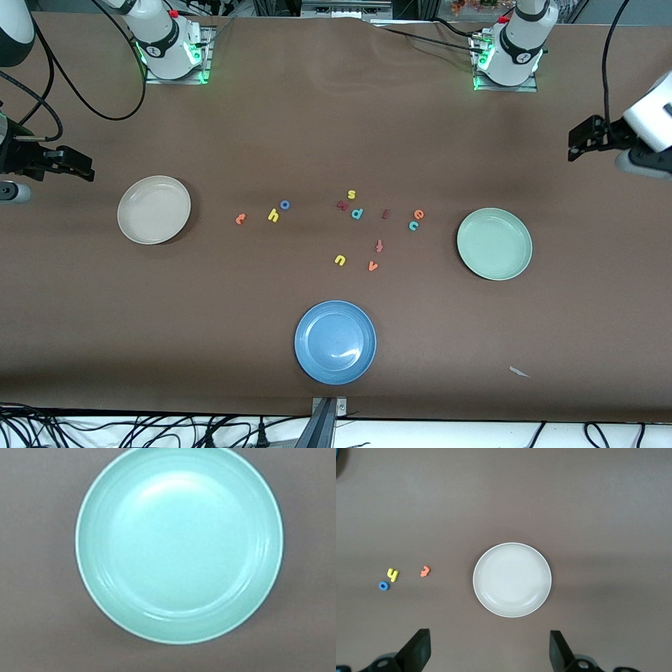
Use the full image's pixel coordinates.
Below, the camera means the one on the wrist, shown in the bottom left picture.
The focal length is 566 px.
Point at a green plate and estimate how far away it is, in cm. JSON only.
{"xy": [181, 538], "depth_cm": 55.6}
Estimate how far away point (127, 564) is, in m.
0.557
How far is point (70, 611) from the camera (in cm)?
56.9
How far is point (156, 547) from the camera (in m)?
0.556
